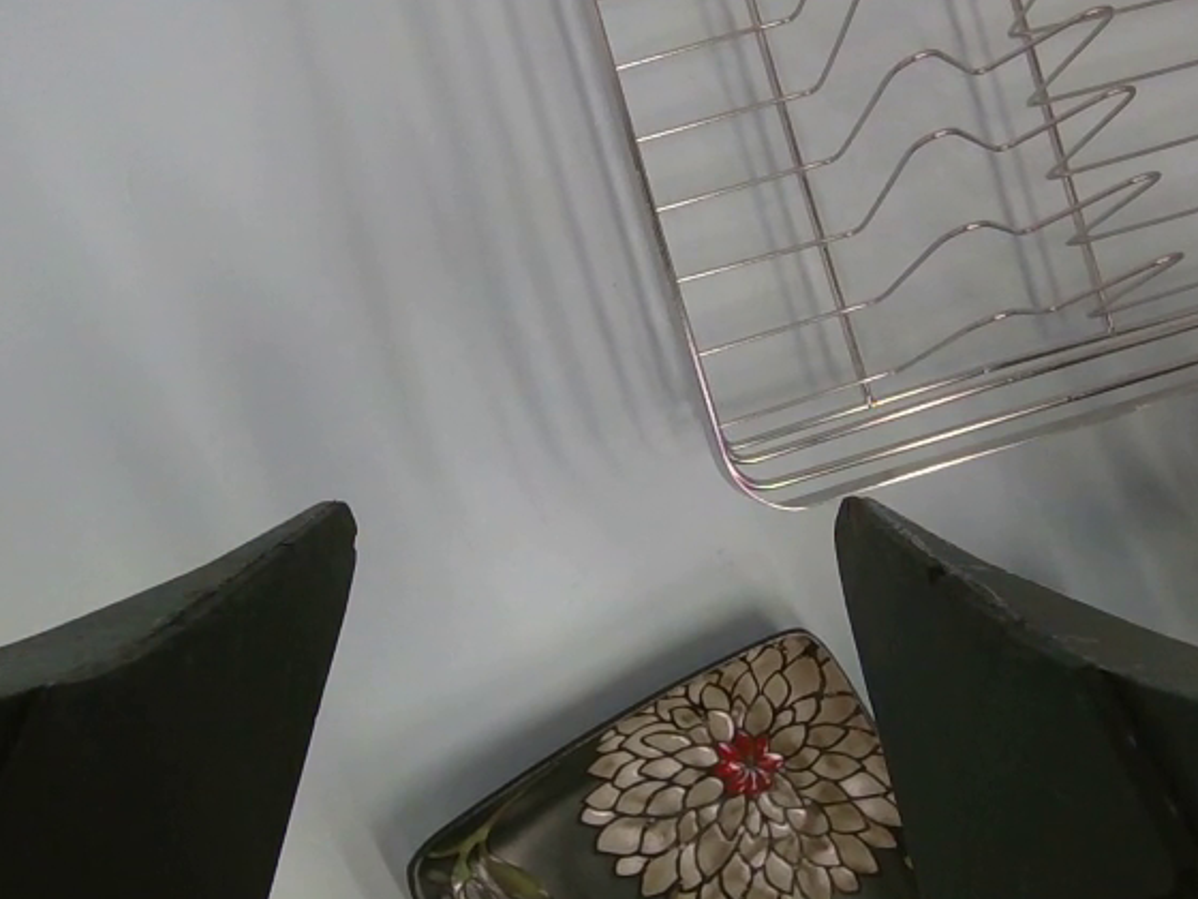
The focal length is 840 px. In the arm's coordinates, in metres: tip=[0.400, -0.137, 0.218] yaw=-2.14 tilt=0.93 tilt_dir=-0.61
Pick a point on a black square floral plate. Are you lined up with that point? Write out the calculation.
Black square floral plate: at (730, 803)
Going straight down, the gripper lands at: (569, 483)
Error right in the image ≈ 0.067 m
Error up in the image ≈ -0.135 m
Image right, in the arm's axes = (cos(yaw), sin(yaw)) = (cos(-2.14), sin(-2.14)) = (-0.539, -0.842)
Image up, in the arm's axes = (-sin(yaw), cos(yaw)) = (0.842, -0.539)
Move = error right · image right + error up · image up = 0.067 · (-0.539, -0.842) + (-0.135) · (0.842, -0.539) = (-0.150, 0.016) m
New position = tip + move = (0.400, -0.137) + (-0.150, 0.016) = (0.250, -0.121) m
Length of the move = √((-0.150)² + 0.016²) = 0.151 m
Lined up (within 0.02 m)? 0.151 ≥ 0.02, so no
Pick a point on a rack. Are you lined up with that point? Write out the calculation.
Rack: at (959, 178)
Going straight down, the gripper lands at: (569, 483)
Error right in the image ≈ 0.172 m
Error up in the image ≈ 0.132 m
Image right, in the arm's axes = (cos(yaw), sin(yaw)) = (cos(-2.14), sin(-2.14)) = (-0.539, -0.842)
Image up, in the arm's axes = (-sin(yaw), cos(yaw)) = (0.842, -0.539)
Move = error right · image right + error up · image up = 0.172 · (-0.539, -0.842) + 0.132 · (0.842, -0.539) = (0.018, -0.216) m
New position = tip + move = (0.400, -0.137) + (0.018, -0.216) = (0.418, -0.353) m
Length of the move = √(0.018² + (-0.216)²) = 0.217 m
Lined up (within 0.02 m)? 0.217 ≥ 0.02, so no
